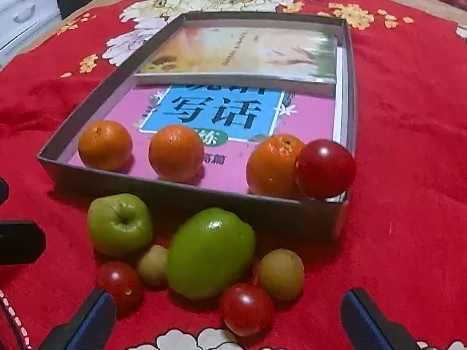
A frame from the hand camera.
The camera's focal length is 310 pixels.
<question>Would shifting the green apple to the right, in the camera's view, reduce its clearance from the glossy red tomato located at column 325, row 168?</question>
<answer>Yes.</answer>
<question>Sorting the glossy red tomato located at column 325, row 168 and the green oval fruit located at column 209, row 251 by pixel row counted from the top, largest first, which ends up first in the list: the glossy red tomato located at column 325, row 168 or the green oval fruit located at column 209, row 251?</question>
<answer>The green oval fruit.</answer>
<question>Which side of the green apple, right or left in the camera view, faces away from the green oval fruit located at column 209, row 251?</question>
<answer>Left.</answer>
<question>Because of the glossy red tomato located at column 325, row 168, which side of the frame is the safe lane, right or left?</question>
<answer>Left.</answer>
